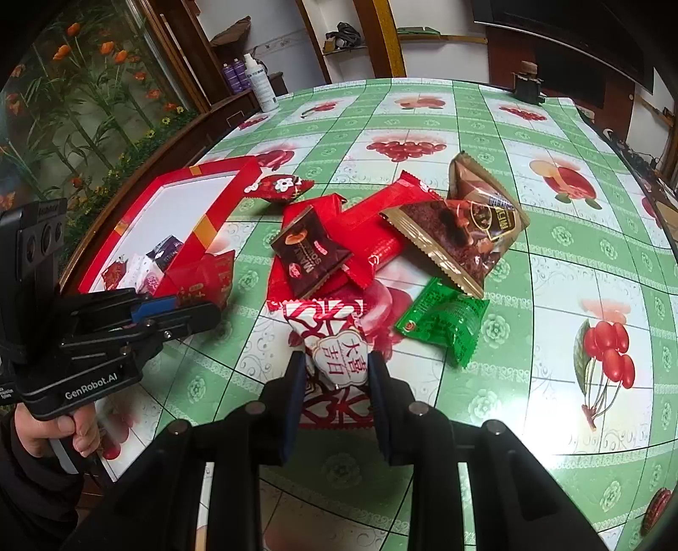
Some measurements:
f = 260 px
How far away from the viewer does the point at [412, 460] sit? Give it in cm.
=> 6.4 cm
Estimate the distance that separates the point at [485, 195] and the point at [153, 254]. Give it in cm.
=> 33.0 cm
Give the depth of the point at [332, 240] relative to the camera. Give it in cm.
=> 17.1 cm
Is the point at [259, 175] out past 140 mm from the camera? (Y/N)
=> Y
